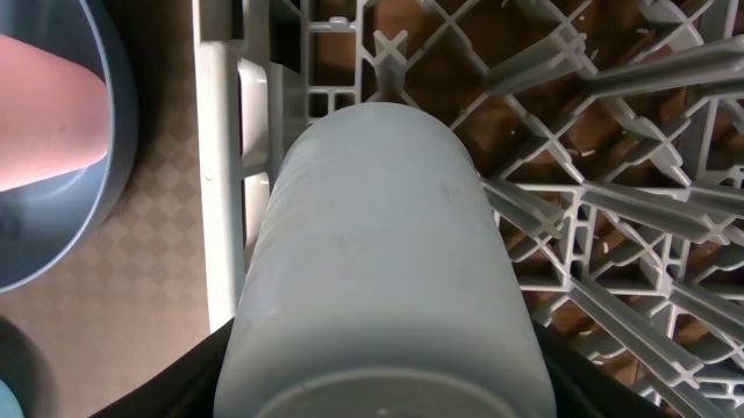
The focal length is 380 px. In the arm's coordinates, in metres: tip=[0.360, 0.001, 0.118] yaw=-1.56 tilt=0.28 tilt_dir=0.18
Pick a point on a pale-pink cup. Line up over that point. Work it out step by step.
Pale-pink cup: at (52, 92)
Where the gripper would land: (379, 235)
Error right in the picture ≈ -0.137 m
Error up in the picture ≈ 0.072 m
Picture right, in the arm's axes = (cos(yaw), sin(yaw)) = (cos(-1.56), sin(-1.56)) = (0.011, -1.000)
Picture up, in the arm's axes = (-sin(yaw), cos(yaw)) = (1.000, 0.011)
Move = error right · picture right + error up · picture up = -0.137 · (0.011, -1.000) + 0.072 · (1.000, 0.011) = (0.070, 0.138) m
Target = tip + move = (0.360, 0.001) + (0.070, 0.138) = (0.430, 0.139) m
Distance to move = √(0.070² + 0.138²) = 0.155 m
Lined up already (within 0.02 m)? 0.155 ≥ 0.02, so no
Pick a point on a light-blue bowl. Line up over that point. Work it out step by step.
Light-blue bowl: at (55, 209)
Where the gripper would land: (379, 235)
Error right in the picture ≈ -0.195 m
Error up in the picture ≈ 0.012 m
Picture right, in the arm's axes = (cos(yaw), sin(yaw)) = (cos(-1.56), sin(-1.56)) = (0.011, -1.000)
Picture up, in the arm's axes = (-sin(yaw), cos(yaw)) = (1.000, 0.011)
Move = error right · picture right + error up · picture up = -0.195 · (0.011, -1.000) + 0.012 · (1.000, 0.011) = (0.010, 0.195) m
Target = tip + move = (0.360, 0.001) + (0.010, 0.195) = (0.370, 0.196) m
Distance to move = √(0.010² + 0.195²) = 0.195 m
Lined up already (within 0.02 m)? 0.195 ≥ 0.02, so no
